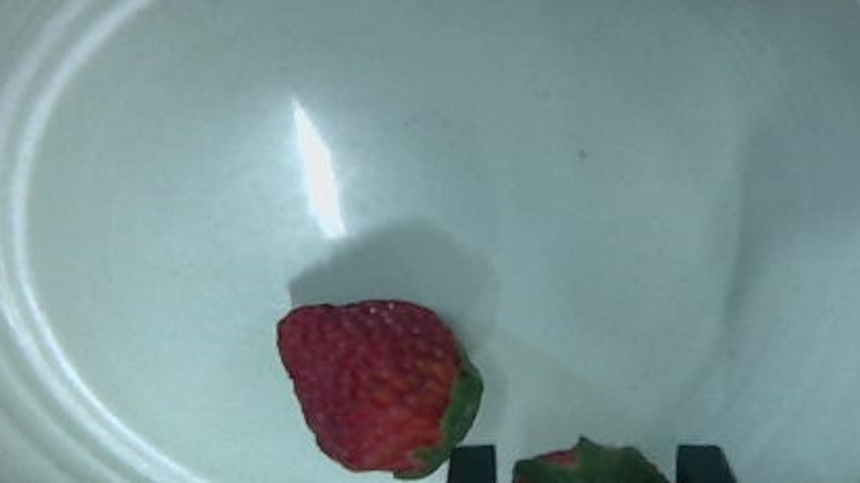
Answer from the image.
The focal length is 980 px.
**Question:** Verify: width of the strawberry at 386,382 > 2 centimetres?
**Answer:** yes

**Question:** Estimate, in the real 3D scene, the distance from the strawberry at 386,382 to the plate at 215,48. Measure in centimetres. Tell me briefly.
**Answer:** Looks like 6.2 centimetres.

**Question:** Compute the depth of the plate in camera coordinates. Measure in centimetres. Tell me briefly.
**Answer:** 15.4 centimetres or so.

